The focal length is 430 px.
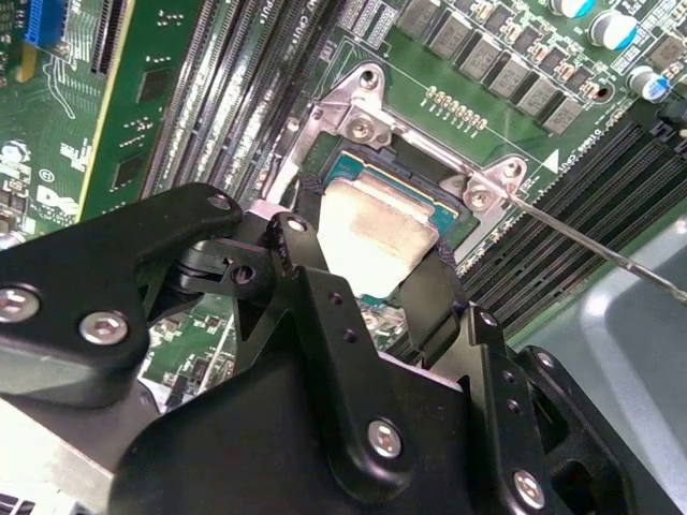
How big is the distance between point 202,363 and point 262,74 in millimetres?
146

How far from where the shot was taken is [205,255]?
95 millimetres

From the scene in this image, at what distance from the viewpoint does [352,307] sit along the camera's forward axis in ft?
0.280

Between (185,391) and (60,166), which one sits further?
(185,391)

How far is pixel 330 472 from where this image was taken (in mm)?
61

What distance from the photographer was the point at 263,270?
10.3 centimetres

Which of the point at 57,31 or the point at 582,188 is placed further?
the point at 582,188

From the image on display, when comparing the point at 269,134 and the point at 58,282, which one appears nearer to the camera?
the point at 58,282

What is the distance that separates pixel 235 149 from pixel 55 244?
80 millimetres

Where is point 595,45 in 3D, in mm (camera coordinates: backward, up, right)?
(-117, 58, 71)

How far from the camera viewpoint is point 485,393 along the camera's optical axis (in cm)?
8.5

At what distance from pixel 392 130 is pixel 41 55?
10.8 centimetres

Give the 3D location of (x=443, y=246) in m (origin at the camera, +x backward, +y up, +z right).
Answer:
(-0.148, 0.003, 0.036)

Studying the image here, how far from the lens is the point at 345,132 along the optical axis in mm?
131

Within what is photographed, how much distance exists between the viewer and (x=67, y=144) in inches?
5.69

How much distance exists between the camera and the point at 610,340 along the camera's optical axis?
157 mm

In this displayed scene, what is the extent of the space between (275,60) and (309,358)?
3.55 inches

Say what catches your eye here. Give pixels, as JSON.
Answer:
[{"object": "thin locking lever", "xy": [602, 252]}]
